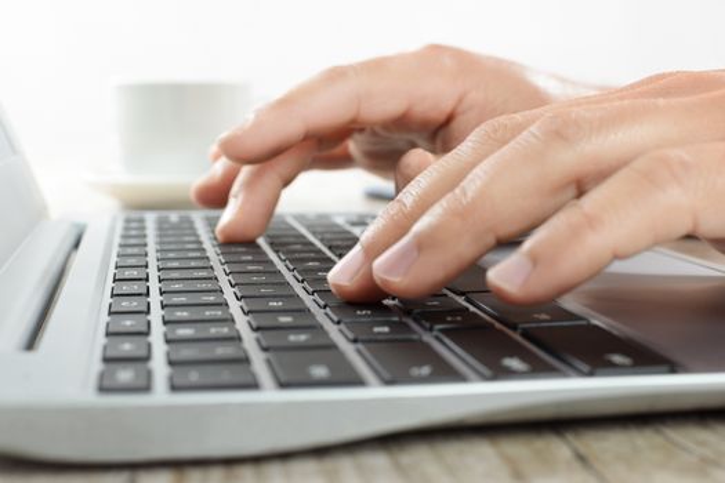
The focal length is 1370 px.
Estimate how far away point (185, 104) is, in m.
0.827
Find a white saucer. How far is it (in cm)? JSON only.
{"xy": [142, 189], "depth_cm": 78.7}
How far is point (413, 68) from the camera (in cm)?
65.9
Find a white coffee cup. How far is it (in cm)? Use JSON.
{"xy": [176, 123], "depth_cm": 83.2}
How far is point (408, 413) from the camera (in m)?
0.388
